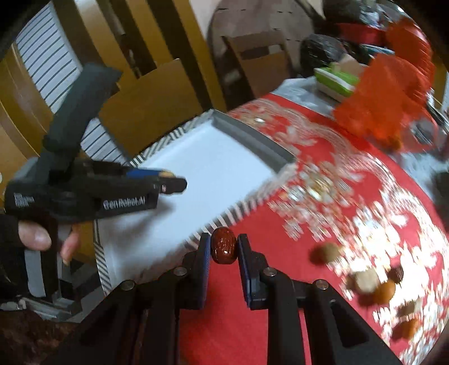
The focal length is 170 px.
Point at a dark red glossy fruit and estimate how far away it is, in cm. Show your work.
Position in the image: (223, 249)
Edges: (223, 226), (224, 264)
Span in pixels = sqrt((224 - 223)^2 + (264 - 226)^2) = 38 px
Actual span: about 2.7 cm
Depth = focal length * actual span / span in pixels = 170 * 2.7 / 38 = 12.1 cm
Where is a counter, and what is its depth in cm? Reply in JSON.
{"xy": [297, 87], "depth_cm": 40.7}
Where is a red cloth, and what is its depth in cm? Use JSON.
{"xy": [232, 323], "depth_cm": 15.5}
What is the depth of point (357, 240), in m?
0.163
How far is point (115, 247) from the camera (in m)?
0.249
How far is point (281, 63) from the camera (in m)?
0.689
